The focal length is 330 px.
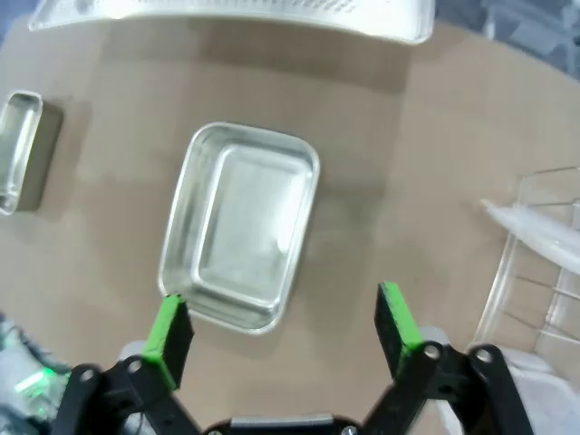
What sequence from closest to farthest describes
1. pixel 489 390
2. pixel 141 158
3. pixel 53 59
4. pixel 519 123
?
pixel 489 390 < pixel 519 123 < pixel 141 158 < pixel 53 59

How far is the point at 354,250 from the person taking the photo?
0.329m

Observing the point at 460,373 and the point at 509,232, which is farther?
the point at 509,232

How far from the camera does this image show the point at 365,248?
1.073 ft

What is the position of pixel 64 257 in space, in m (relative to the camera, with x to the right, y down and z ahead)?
(-0.321, 0.047, 0.390)

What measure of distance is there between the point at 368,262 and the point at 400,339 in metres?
0.229

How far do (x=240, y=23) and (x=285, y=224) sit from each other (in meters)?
0.252

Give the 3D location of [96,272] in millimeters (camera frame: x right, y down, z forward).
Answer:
(-256, 63, 380)

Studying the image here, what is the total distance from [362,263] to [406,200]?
78 mm

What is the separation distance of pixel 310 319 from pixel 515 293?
9.09 inches

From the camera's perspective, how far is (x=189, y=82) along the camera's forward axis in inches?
14.10

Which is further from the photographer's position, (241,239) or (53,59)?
(53,59)

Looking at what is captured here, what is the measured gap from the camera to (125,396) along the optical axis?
82 mm

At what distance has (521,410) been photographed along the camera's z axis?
0.202 feet

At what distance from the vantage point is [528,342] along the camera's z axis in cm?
29.4

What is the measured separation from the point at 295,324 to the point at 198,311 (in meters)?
0.110

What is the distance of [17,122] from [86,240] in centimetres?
29.1

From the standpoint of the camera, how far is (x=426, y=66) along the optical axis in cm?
31.5

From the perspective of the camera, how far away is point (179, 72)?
36.1cm

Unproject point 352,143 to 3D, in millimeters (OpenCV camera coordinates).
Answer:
(64, -83, 329)

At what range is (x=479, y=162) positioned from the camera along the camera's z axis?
0.307m

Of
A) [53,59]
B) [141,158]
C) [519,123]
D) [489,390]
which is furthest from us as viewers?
[53,59]

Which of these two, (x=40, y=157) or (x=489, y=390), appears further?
(x=40, y=157)
